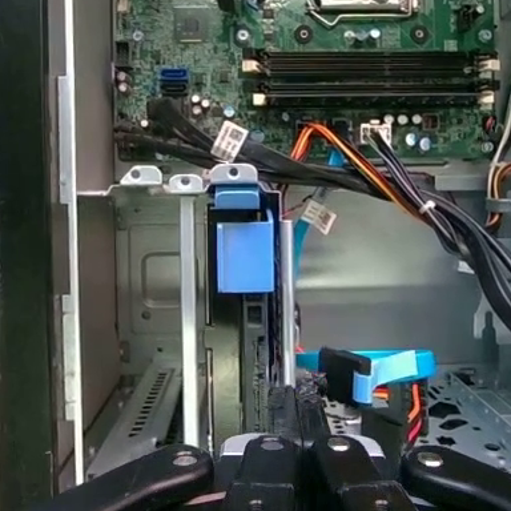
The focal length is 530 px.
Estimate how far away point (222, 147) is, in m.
0.269
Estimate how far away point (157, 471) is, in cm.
10.1
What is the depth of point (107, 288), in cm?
32.4
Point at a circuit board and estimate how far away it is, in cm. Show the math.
Position in the image: (173, 25)
Endpoints: (116, 18), (493, 18)
Span in the image = 493 - 116 = 377 px
Real span ~ 24.4 cm
Distance from the camera = focal length * real span / span in the image = 530 * 24.4 / 377 = 34.3 cm
